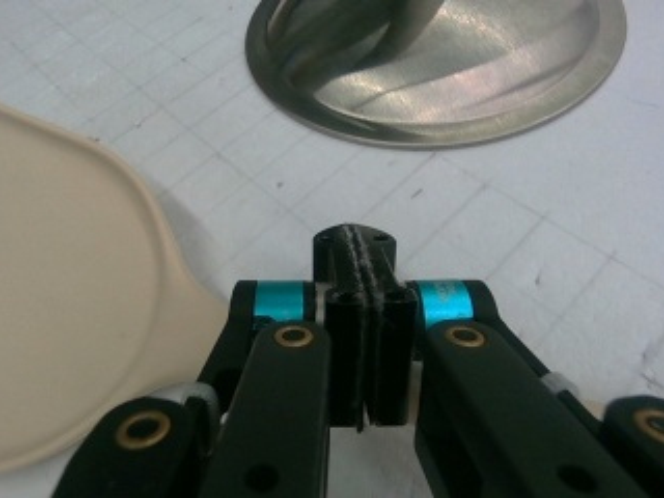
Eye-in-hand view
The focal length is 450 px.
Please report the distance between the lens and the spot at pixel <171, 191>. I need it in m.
I'd estimate 0.152 m.

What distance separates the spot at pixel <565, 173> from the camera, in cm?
About 14.1 cm from the camera.

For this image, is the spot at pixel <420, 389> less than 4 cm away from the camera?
No.

